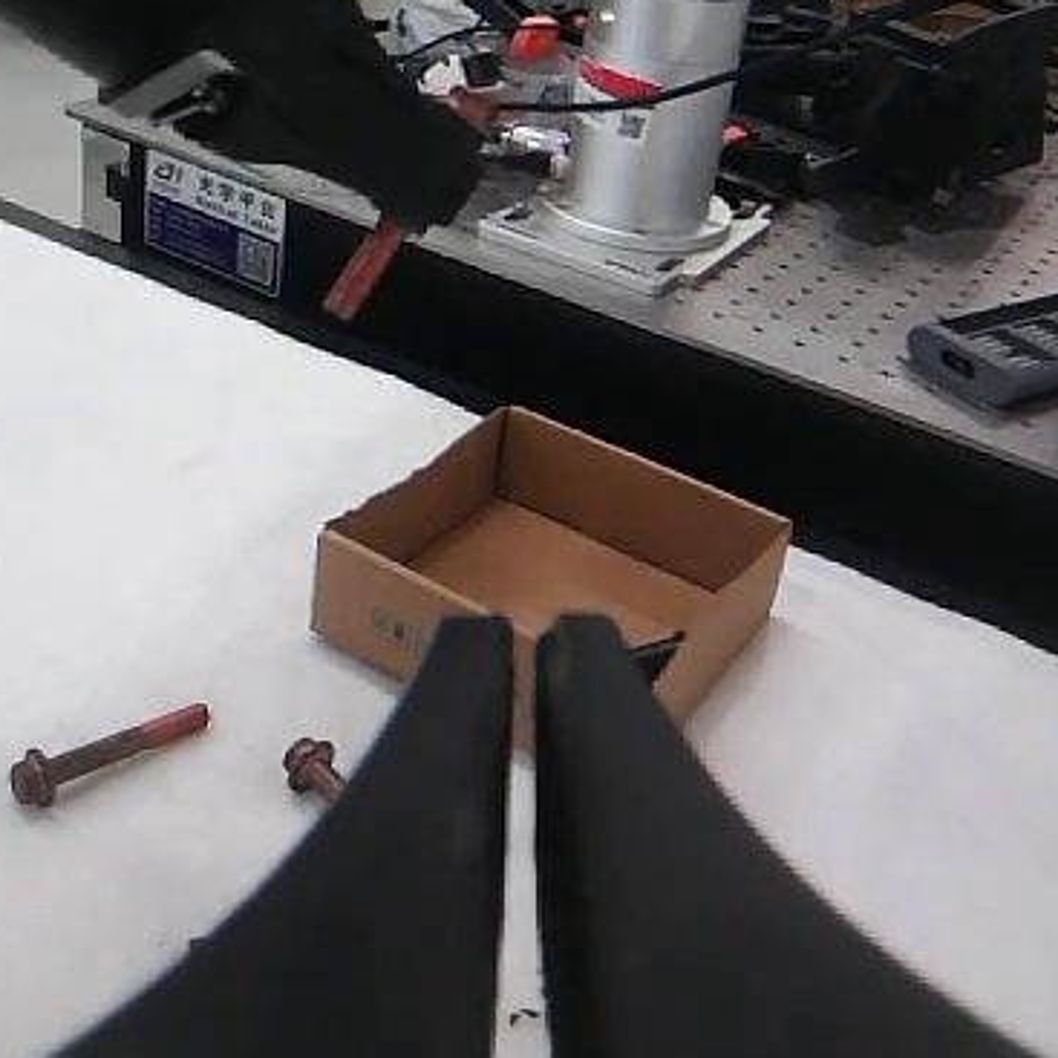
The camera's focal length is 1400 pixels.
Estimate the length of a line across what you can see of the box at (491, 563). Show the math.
Physical span ~ 17.2 cm
Edges: (359, 508), (731, 665)
Span in pixels = sqrt((731 - 359)**2 + (665 - 508)**2) = 404 px
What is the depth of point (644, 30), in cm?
78.2
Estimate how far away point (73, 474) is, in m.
0.687
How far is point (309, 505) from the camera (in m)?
0.685
